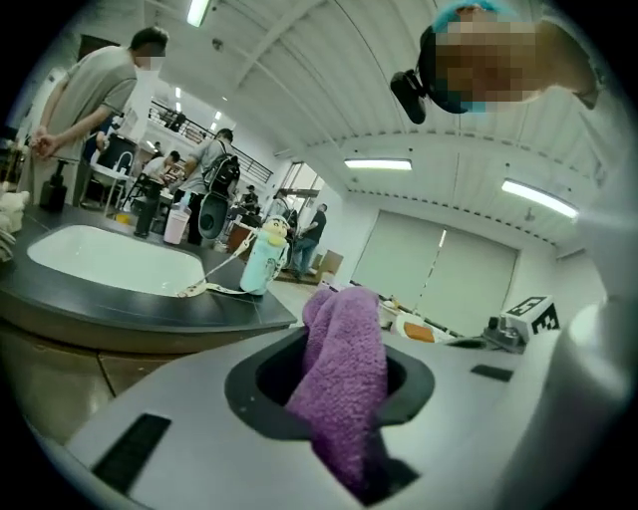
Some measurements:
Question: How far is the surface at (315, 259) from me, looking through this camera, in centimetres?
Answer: The surface at (315, 259) sits about 451.5 centimetres away.

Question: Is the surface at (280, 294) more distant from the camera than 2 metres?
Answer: yes

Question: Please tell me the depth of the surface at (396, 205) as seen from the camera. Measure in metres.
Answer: I'd estimate 3.461 metres.

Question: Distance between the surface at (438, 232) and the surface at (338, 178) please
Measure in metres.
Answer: Best guess: 2.845 metres.

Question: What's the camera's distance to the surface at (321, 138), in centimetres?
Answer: It's 252.1 centimetres away.

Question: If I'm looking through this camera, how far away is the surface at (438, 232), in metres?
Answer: It's about 2.874 metres away.

